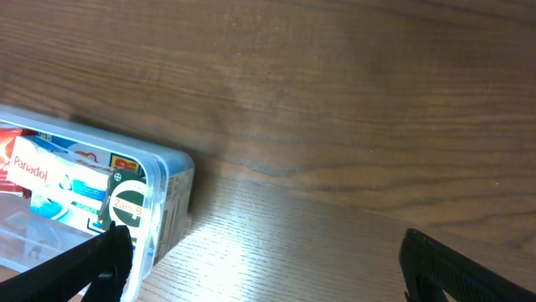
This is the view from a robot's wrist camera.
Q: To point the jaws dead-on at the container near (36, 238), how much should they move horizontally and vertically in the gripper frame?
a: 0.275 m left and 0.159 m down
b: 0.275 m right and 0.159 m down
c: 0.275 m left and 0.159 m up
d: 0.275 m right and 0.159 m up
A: a: 0.275 m left and 0.159 m down
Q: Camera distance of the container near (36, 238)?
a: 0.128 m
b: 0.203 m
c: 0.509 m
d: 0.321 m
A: d: 0.321 m
